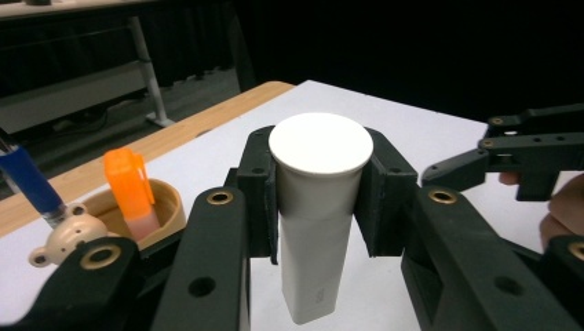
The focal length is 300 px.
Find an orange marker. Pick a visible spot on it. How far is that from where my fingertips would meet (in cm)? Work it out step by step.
Where the fingertips would meet: at (318, 171), depth ≈ 11.2 cm
Orange marker: at (123, 162), depth ≈ 16.3 cm
Ahead = object depth − fingertip depth = 16.3 − 11.2 = 5.1 cm
Right of the fingertips ≈ -10.2 cm
Down from the fingertips ≈ -0.4 cm
Total distance = √(ahead² + right² + down²) = √(5.1² + (-10.2)² + (-0.4)²) = 11.4 cm
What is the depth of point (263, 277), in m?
0.24
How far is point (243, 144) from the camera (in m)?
0.41
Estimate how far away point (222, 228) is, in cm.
6.1
